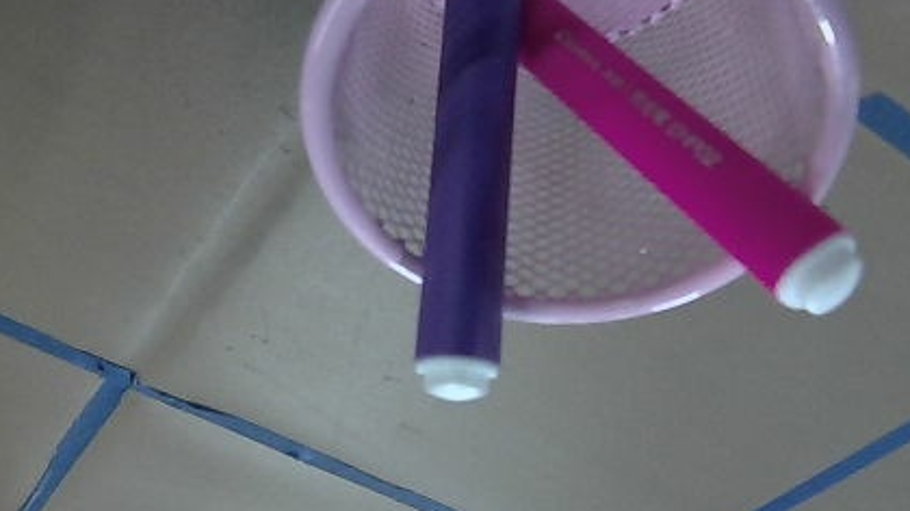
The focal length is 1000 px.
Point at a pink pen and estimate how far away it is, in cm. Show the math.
Position in the image: (800, 254)
Edges: (649, 181), (706, 119)
Size in pixels = sqrt((706 - 649)^2 + (181 - 119)^2) = 84 px
True size ≈ 1.4 cm
Depth = focal length * true size / size in pixels = 1000 * 1.4 / 84 = 16.7 cm
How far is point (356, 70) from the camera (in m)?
0.18
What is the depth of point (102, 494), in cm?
43.2
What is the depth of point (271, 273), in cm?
33.1
